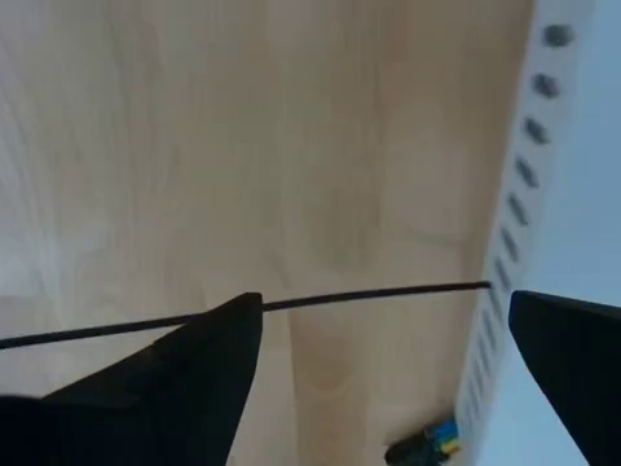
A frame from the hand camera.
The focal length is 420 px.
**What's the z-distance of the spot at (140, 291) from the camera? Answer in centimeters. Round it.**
23

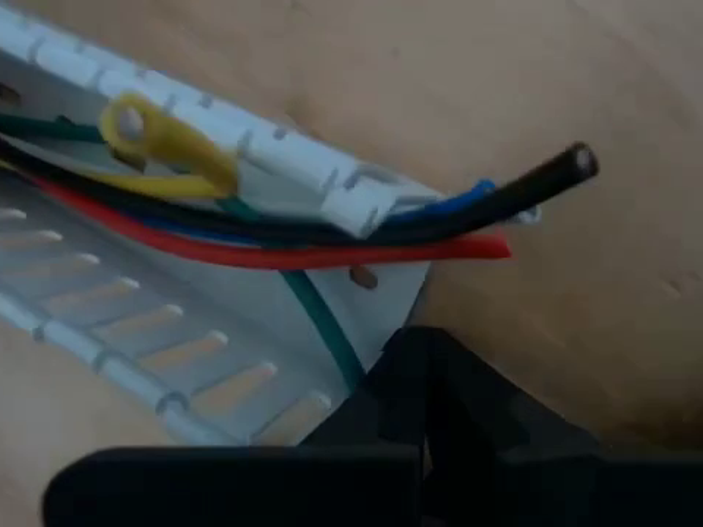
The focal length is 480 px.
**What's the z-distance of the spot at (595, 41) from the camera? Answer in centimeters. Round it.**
9

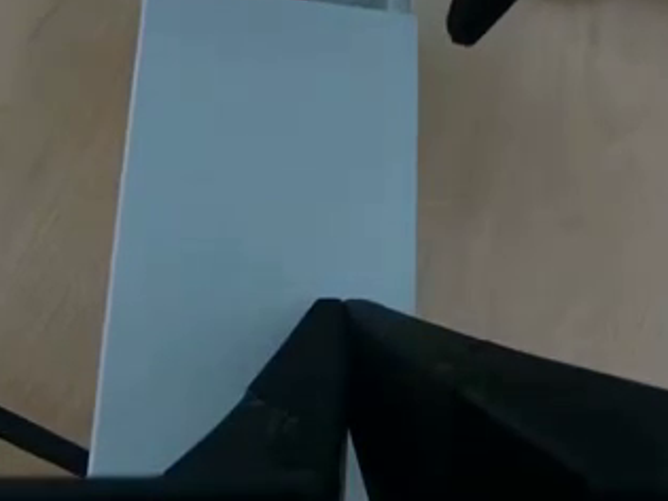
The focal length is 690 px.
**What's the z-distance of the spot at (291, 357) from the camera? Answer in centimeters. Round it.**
8

